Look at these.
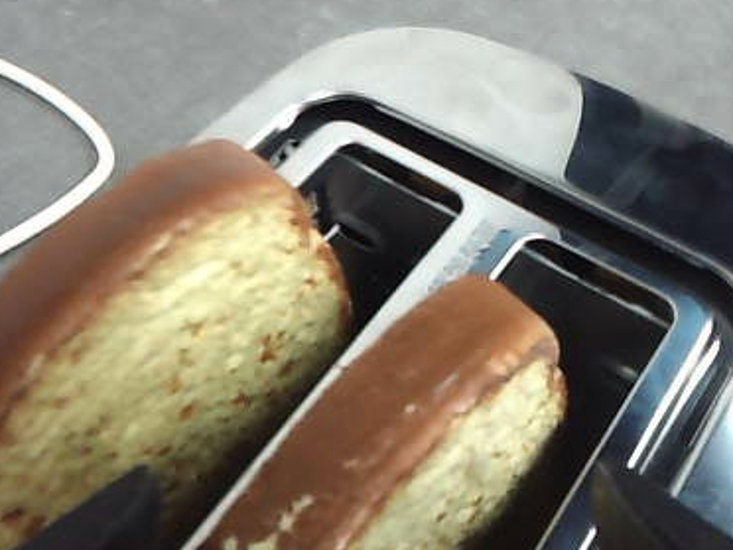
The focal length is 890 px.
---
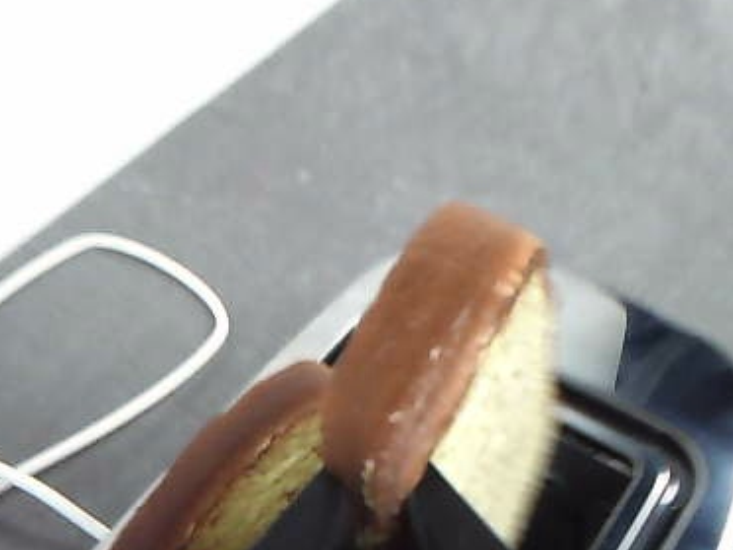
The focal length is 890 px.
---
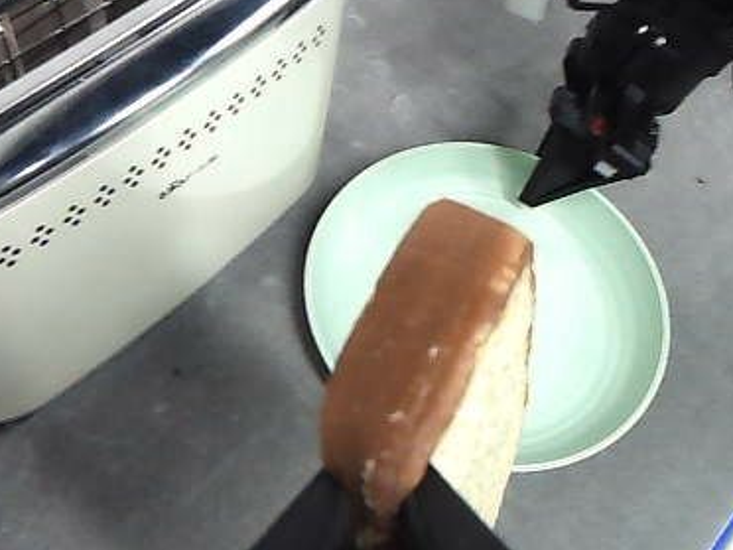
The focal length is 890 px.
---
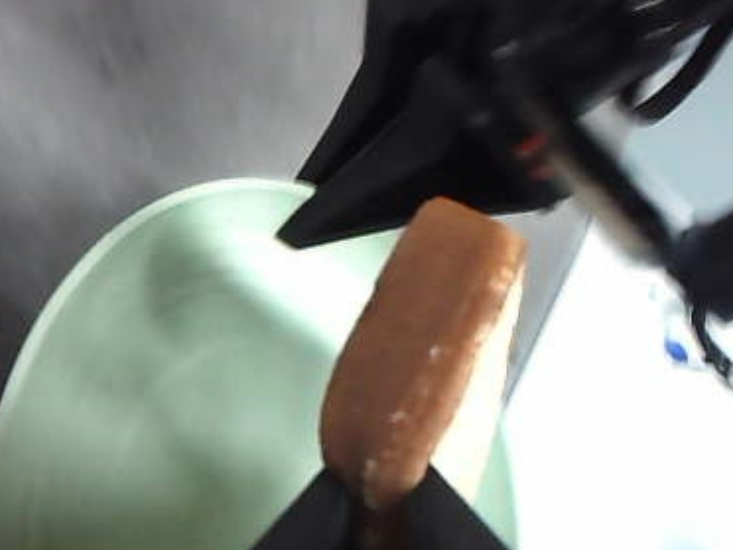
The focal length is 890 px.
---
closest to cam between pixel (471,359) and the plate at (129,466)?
pixel (471,359)
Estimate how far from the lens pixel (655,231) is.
25.0 centimeters
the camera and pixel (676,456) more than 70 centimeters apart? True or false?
false
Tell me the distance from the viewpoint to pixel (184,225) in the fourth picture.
26.7 centimeters
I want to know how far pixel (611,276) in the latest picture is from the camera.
54.3 centimeters
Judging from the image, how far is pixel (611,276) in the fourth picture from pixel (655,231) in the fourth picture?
30.1 centimeters
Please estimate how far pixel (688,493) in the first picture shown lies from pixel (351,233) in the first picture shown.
10.3 centimeters
